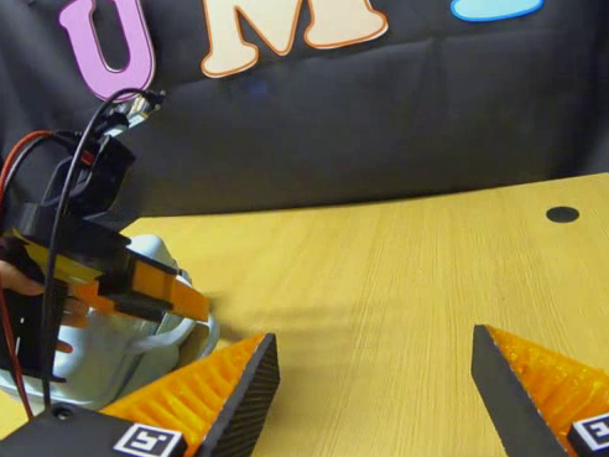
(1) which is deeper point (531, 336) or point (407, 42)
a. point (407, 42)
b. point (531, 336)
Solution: a
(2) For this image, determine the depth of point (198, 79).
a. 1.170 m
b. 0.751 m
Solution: b
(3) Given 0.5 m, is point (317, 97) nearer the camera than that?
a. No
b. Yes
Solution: a
